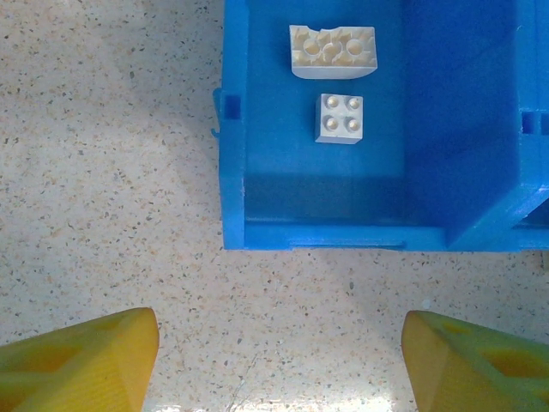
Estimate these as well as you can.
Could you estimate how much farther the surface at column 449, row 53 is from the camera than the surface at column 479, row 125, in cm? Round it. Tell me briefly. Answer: by 3 centimeters
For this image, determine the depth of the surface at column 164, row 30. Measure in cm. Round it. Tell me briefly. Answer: The camera is 26 centimeters from the surface at column 164, row 30.
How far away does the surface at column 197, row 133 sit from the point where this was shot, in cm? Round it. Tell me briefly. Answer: Roughly 25 centimeters.
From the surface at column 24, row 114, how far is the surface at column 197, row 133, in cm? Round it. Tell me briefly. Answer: Estimated: 13 centimeters.
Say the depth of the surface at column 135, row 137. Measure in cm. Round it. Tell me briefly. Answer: Its depth is about 25 centimeters.
